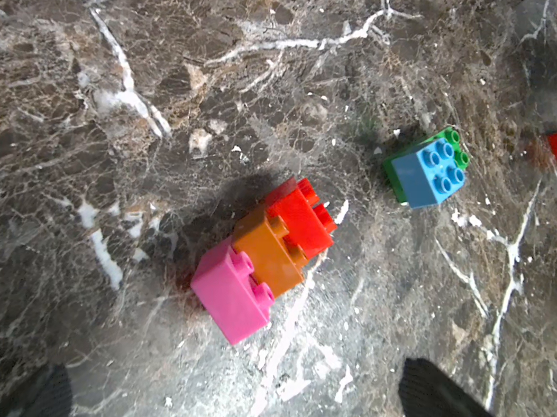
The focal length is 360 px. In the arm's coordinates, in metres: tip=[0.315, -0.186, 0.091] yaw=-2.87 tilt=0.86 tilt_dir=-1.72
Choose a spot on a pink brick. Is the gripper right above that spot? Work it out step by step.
Pink brick: pixel (237, 300)
Going straight down, the gripper lands at: (157, 340)
Gap right in the image: about 0.024 m
Gap up in the image: about 0.016 m
Image right, in the arm's axes = (cos(yaw), sin(yaw)) = (cos(-2.87), sin(-2.87)) = (-0.963, -0.268)
Image up, in the arm's axes = (-sin(yaw), cos(yaw)) = (0.268, -0.963)
Move = gap right * image right + gap up * image up = 0.024 * (-0.963, -0.268) + 0.016 * (0.268, -0.963) = (-0.019, -0.022) m
Goal = tip + move = (0.315, -0.186) + (-0.019, -0.022) = (0.296, -0.208) m
Length of the move = sqrt((-0.019)^2 + (-0.022)^2) = 0.029 m
Lined up (within 0.02 m)? 0.029 >= 0.02, so no
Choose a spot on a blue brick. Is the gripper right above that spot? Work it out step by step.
Blue brick: pixel (427, 173)
Going straight down, the gripper lands at: (157, 340)
Gap right in the image: about 0.152 m
Gap up in the image: about 0.083 m
Image right, in the arm's axes = (cos(yaw), sin(yaw)) = (cos(-2.87), sin(-2.87)) = (-0.963, -0.268)
Image up, in the arm's axes = (-sin(yaw), cos(yaw)) = (0.268, -0.963)
Move = gap right * image right + gap up * image up = 0.152 * (-0.963, -0.268) + 0.083 * (0.268, -0.963) = (-0.124, -0.121) m
Goal = tip + move = (0.315, -0.186) + (-0.124, -0.121) = (0.191, -0.307) m
Length of the move = sqrt((-0.124)^2 + (-0.121)^2) = 0.173 m
Lined up (within 0.02 m)? 0.173 >= 0.02, so no
